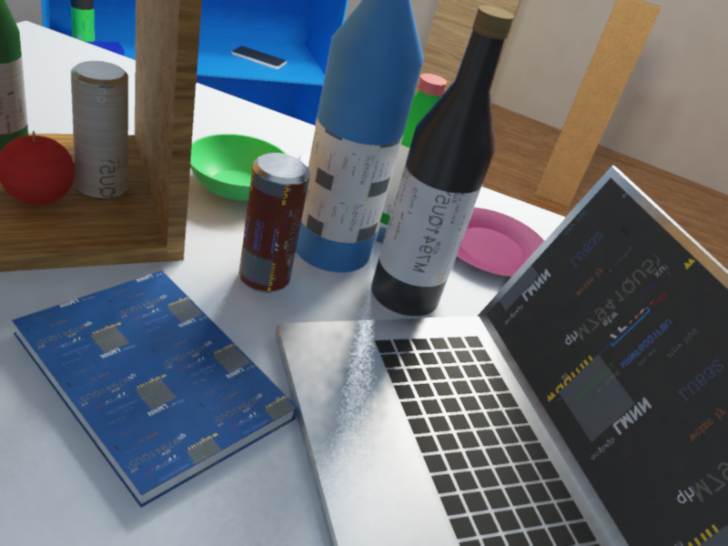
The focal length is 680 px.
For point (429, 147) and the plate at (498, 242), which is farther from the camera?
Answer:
plate at (498, 242)
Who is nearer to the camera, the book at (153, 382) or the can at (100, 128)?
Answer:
book
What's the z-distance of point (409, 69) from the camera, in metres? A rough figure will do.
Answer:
0.61
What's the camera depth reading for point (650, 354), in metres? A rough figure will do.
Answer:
0.54
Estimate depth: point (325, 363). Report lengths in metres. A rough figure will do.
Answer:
0.60
